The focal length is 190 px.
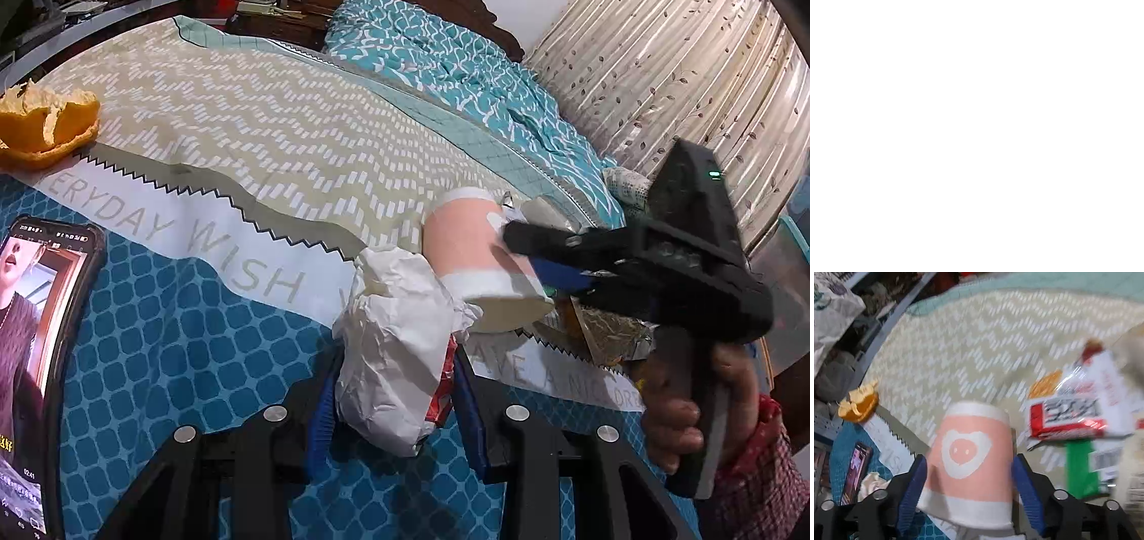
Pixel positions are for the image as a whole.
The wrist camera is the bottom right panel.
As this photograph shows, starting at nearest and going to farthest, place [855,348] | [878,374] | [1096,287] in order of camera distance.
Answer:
[1096,287] < [878,374] < [855,348]

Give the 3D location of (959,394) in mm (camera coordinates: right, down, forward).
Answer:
(-22, -13, 206)

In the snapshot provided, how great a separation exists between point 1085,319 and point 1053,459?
6.39 inches

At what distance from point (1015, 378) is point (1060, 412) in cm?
6.9

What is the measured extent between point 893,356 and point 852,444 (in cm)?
22.7

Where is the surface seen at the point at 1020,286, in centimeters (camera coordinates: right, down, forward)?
(7.3, -20.6, 26.7)

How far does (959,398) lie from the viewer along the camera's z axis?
20.2cm

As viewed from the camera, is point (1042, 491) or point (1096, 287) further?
point (1096, 287)

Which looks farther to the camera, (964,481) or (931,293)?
(931,293)

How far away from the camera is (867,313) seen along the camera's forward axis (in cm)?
92.4

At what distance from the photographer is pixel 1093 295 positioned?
18.5 cm

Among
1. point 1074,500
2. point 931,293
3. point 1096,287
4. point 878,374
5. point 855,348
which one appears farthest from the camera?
point 931,293

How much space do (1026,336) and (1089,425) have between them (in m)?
0.136

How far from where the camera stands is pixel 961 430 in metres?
0.126

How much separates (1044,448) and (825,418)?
0.842 m

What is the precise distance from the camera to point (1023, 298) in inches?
9.72

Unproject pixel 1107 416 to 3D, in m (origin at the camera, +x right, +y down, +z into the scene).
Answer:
(0.084, 0.006, 0.101)

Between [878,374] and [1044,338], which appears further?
[878,374]

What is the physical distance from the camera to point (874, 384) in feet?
1.237

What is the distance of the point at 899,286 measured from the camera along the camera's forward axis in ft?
3.243

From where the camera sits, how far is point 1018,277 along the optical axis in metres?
0.284

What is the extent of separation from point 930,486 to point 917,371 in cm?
22.9

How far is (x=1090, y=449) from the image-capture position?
103 mm
